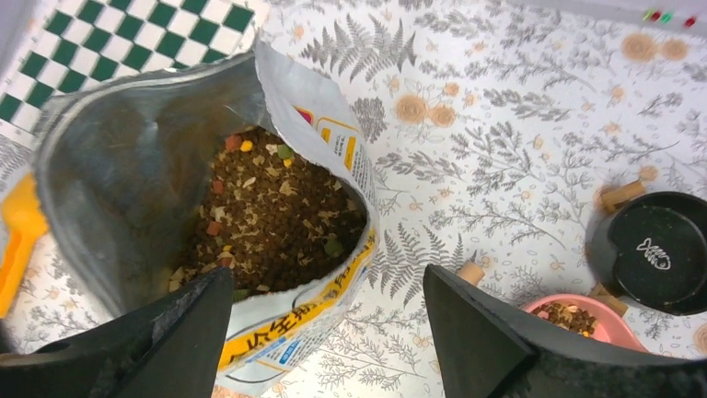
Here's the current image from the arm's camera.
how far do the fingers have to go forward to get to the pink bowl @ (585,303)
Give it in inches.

4.7 in.

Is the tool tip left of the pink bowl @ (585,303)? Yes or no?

Yes.

